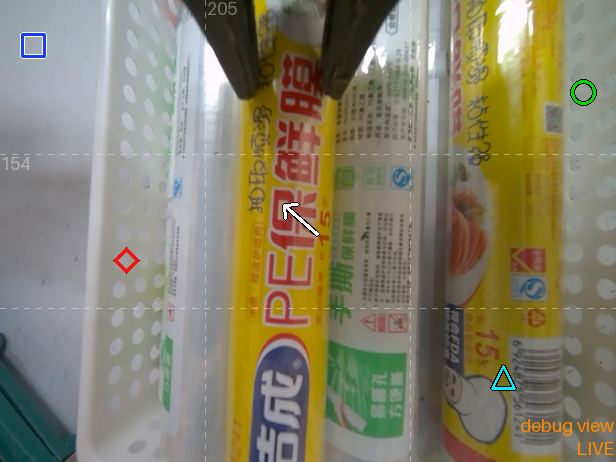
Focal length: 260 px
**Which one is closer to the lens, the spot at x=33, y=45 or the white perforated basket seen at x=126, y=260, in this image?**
white perforated basket seen at x=126, y=260

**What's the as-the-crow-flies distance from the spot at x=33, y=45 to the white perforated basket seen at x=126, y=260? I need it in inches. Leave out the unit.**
9.8

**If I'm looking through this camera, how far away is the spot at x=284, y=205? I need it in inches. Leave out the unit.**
3.9

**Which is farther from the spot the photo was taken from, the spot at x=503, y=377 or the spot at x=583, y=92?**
spot at x=583, y=92

